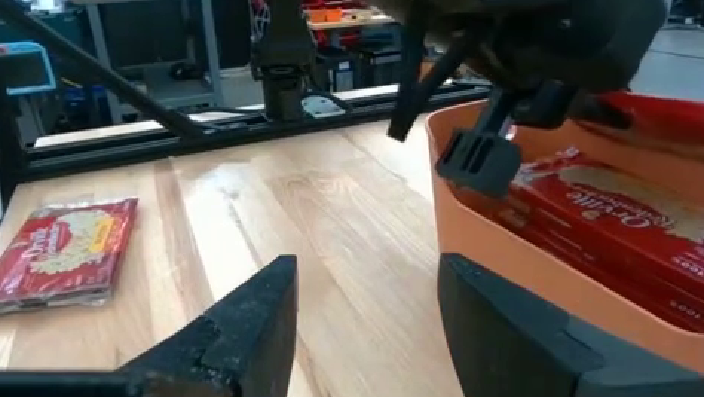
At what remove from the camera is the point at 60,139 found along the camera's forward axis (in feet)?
2.193

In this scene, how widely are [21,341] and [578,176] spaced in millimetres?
418

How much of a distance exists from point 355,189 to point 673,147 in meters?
0.286

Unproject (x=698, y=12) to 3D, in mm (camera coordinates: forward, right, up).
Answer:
(5195, 3605, 1940)

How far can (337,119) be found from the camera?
0.703 metres

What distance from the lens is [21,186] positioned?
54.8cm

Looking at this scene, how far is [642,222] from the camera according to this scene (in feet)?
1.033

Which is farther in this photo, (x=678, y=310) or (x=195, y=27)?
(x=195, y=27)

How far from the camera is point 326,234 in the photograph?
443 millimetres

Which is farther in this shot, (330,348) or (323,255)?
(323,255)

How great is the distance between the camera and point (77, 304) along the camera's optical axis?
0.355m

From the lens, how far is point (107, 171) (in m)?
0.579

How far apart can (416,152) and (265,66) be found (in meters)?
0.226

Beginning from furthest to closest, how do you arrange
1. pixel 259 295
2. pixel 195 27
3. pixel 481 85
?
pixel 195 27
pixel 481 85
pixel 259 295

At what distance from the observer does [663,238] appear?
0.297m

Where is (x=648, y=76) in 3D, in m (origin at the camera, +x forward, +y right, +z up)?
(3.937, 2.338, 0.967)

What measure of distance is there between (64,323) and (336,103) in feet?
1.596

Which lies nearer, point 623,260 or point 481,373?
point 481,373

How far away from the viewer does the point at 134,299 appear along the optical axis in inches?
14.19

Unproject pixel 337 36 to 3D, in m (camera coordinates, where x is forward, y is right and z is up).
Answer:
(3.134, -0.097, 1.057)

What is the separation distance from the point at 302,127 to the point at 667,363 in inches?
25.17

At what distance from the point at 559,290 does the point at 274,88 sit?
1.617 ft

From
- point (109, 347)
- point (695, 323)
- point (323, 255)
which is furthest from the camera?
point (323, 255)
